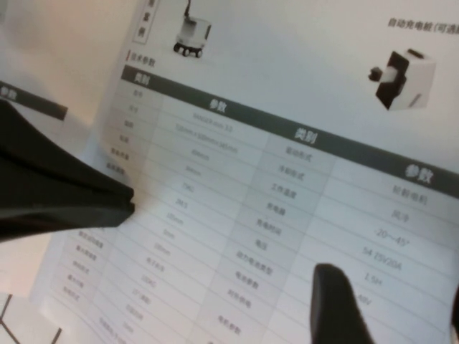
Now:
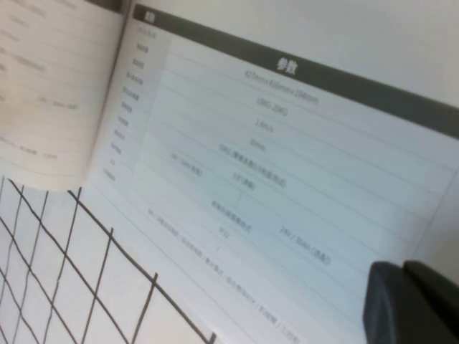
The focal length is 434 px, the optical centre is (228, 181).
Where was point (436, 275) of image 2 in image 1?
on the gripper
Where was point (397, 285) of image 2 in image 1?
on the gripper
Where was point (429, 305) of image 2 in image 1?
on the gripper
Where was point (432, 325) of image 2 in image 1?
on the gripper
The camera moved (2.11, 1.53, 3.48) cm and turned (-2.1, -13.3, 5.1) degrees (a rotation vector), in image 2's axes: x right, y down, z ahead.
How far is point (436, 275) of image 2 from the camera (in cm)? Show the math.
Same point in image 1: it moves with the camera, so can't triangulate
Depth ~ 10.8 cm
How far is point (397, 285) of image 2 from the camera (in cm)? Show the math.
Same point in image 1: it moves with the camera, so can't triangulate
Depth ~ 10.1 cm
